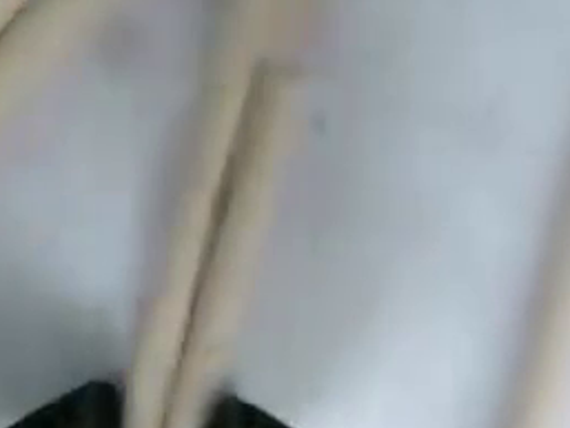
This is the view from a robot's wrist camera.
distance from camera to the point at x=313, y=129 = 5.7 inches
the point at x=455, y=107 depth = 5.8 inches
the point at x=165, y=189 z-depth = 5.6 inches
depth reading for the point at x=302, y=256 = 5.9 inches
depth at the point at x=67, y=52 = 5.4 inches
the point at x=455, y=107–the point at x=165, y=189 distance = 1.7 inches
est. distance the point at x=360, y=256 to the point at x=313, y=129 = 0.8 inches
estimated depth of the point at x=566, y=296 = 6.1 inches
